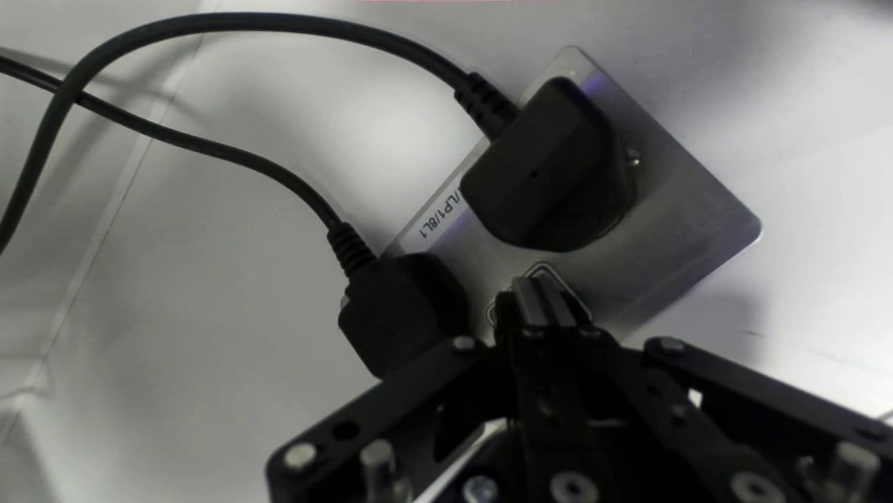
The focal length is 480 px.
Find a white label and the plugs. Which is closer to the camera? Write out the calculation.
White label: at (441, 217), depth: about 19.2 cm
Plugs: at (551, 167), depth: about 14.2 cm
Depths: 14.2 < 19.2
Answer: plugs
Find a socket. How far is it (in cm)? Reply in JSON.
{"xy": [656, 244], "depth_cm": 15.4}
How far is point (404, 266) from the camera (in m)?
0.181
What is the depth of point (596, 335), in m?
0.126
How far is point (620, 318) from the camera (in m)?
0.162
